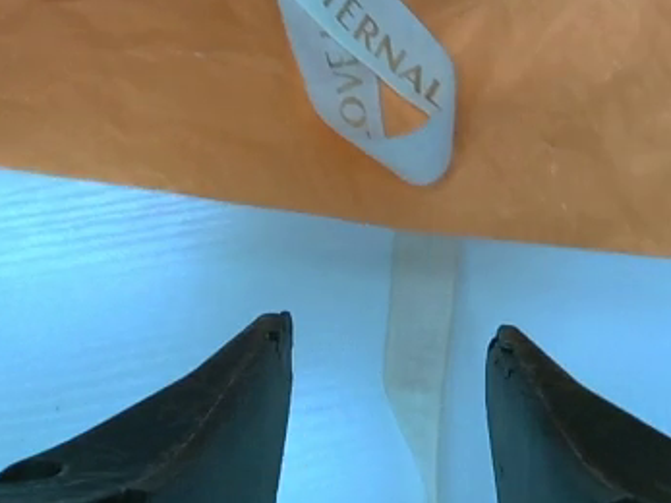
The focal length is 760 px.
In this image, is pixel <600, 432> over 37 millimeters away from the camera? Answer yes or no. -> yes
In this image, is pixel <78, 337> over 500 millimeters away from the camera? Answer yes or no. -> no
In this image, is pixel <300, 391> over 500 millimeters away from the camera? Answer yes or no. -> no
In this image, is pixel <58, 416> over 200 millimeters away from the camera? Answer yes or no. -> yes
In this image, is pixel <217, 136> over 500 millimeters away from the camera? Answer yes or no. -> no
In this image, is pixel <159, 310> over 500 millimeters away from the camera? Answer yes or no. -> no
